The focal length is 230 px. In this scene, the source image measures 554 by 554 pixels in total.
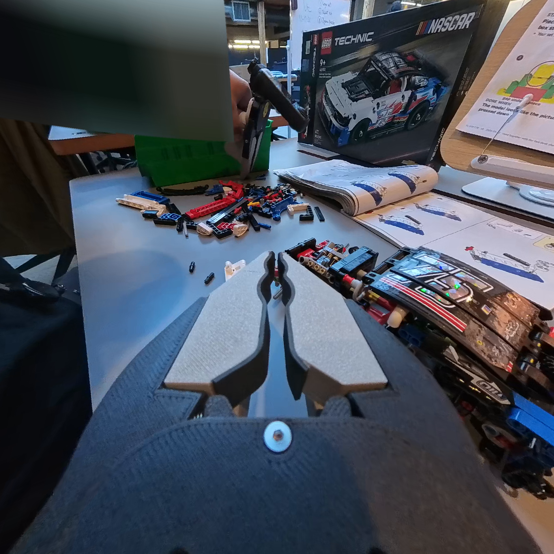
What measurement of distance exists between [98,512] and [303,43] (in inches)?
35.49

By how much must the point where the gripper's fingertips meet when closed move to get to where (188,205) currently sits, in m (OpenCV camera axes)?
(-0.163, -0.118, 0.279)

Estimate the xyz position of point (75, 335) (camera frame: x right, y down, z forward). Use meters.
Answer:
(-0.214, 0.062, 0.246)

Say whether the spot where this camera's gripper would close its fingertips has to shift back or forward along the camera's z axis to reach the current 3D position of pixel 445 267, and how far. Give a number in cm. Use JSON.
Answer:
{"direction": "forward", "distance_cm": 1.9}

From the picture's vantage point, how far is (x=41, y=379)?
0.675ft

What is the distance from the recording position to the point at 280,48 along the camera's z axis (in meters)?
4.916

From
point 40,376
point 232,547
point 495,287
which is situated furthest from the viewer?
point 40,376

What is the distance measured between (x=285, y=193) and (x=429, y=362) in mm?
366

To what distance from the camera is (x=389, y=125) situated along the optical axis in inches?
20.67

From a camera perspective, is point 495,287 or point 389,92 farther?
point 389,92

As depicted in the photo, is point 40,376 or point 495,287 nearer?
point 495,287

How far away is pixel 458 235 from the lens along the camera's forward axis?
1.071 ft

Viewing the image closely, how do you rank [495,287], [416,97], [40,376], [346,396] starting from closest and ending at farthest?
1. [346,396]
2. [495,287]
3. [40,376]
4. [416,97]

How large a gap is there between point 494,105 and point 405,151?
16.8 cm

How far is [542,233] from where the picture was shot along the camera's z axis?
32.1cm

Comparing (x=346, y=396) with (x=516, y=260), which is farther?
(x=516, y=260)

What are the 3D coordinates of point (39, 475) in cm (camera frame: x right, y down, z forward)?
(-18.4, 15.4, 18.0)

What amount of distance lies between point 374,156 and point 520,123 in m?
0.282

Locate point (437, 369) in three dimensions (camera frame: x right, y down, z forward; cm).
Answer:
(11.4, 6.6, 16.5)

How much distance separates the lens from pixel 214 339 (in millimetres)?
77

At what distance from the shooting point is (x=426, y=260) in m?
0.179

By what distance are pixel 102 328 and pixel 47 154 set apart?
3.280 ft

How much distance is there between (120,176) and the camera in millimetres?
570

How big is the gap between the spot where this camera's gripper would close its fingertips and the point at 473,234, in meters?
0.332

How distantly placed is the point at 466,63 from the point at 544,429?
54.3 cm

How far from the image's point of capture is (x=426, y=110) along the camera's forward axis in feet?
1.483

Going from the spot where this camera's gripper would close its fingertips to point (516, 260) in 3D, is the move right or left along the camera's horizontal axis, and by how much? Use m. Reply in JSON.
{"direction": "right", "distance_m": 0.292}
